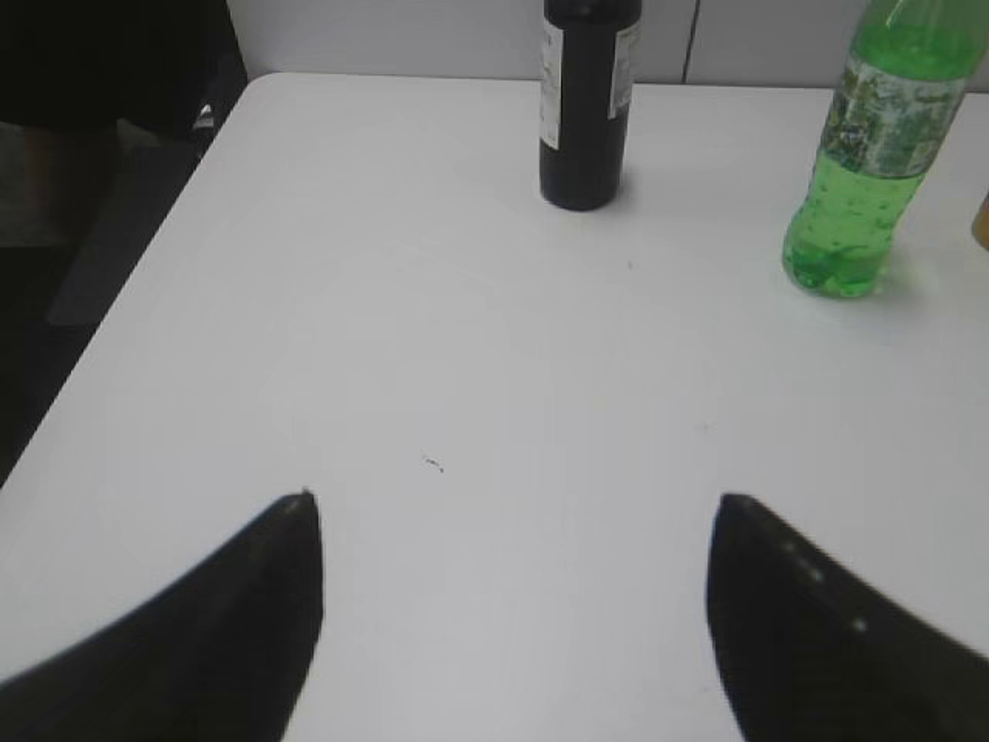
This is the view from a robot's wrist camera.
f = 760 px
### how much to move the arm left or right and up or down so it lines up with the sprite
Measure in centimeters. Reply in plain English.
I'd say 18.3 centimeters right and 2.0 centimeters up.

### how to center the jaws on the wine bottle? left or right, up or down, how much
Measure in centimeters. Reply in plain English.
5.0 centimeters right and 5.1 centimeters up.

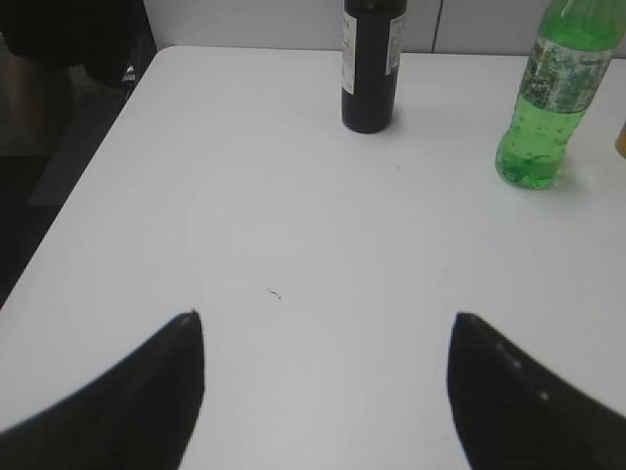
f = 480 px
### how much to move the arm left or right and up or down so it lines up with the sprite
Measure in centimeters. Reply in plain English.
I'd say 18.8 centimeters right and 2.9 centimeters up.

